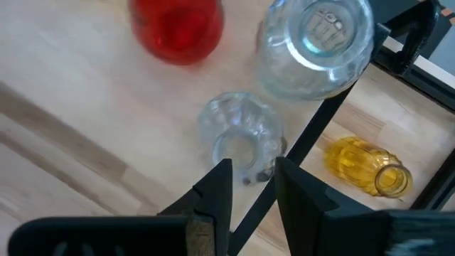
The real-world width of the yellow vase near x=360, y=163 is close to 2.0 inches.
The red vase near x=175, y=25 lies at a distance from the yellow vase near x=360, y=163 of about 9.3 inches.
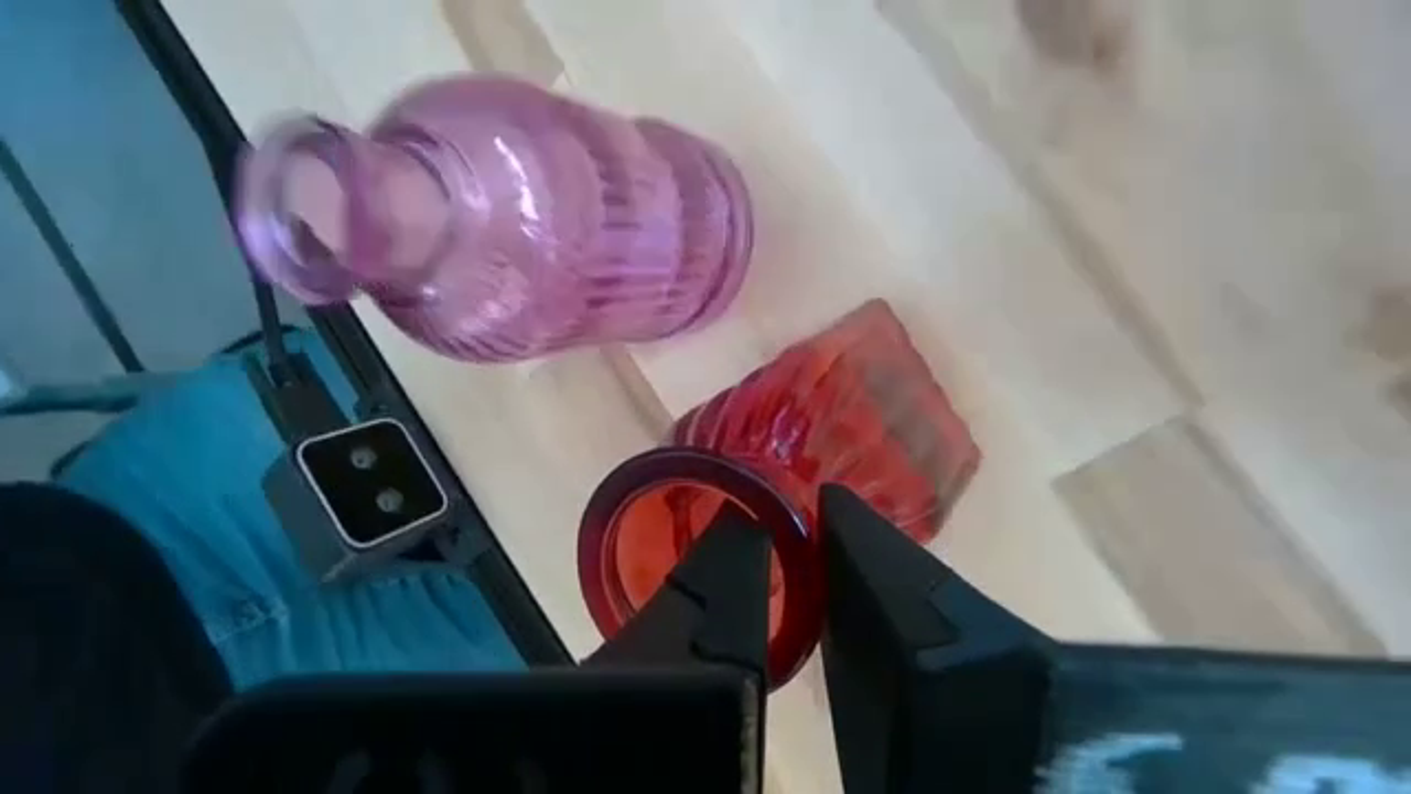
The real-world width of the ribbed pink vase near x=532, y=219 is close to 2.3 inches.
